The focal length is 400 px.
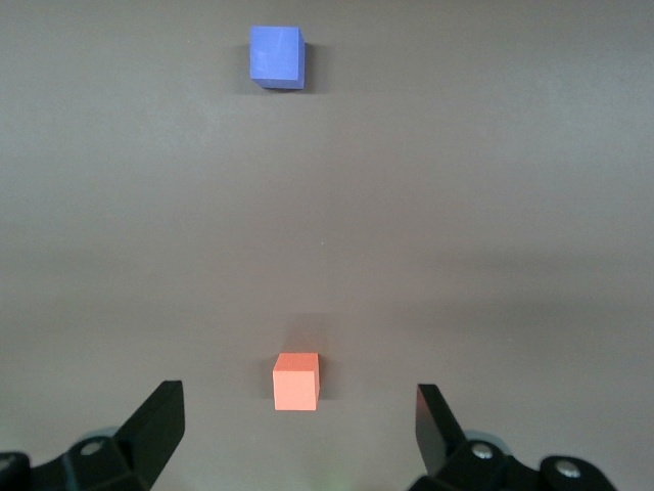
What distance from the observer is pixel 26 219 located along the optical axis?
1.967ft

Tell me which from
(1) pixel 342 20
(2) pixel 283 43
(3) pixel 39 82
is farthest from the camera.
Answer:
(3) pixel 39 82

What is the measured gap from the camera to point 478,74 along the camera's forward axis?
0.528 metres

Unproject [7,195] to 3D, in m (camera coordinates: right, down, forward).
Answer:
(-0.488, -0.078, 0.593)

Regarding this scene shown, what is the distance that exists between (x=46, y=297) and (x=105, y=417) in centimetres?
22.5

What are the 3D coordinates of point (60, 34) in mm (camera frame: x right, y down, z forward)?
(-373, -295, 543)

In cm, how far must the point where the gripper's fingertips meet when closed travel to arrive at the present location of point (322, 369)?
48.2

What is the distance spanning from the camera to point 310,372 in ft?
1.863

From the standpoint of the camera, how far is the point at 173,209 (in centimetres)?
58.6

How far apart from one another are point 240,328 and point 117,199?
0.269 m

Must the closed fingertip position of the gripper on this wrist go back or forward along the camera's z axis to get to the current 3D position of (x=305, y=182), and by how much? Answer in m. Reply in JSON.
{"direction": "forward", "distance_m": 0.405}

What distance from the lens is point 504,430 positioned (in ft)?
2.072

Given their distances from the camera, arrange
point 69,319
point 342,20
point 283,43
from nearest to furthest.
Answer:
point 283,43, point 342,20, point 69,319

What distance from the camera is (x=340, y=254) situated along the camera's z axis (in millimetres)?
587

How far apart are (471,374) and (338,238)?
0.299 meters

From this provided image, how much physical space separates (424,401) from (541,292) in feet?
1.733

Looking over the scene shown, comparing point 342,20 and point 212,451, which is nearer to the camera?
point 342,20

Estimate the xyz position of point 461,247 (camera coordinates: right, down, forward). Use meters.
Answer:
(0.192, 0.000, 0.576)

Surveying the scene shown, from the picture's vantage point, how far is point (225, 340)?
2.048 ft

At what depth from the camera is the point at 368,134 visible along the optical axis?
0.551 meters

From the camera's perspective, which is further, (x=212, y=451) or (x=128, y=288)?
(x=212, y=451)

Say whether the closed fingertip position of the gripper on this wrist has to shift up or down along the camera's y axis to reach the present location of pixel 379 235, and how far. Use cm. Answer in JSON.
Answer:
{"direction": "up", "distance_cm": 7.6}

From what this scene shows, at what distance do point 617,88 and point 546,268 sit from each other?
258 mm

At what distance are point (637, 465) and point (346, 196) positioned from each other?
2.084ft

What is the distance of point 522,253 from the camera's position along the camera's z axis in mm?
573

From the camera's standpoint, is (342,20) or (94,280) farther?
(94,280)

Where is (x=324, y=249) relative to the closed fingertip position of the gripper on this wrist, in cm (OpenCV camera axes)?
(0.3, -5.7, 42.3)
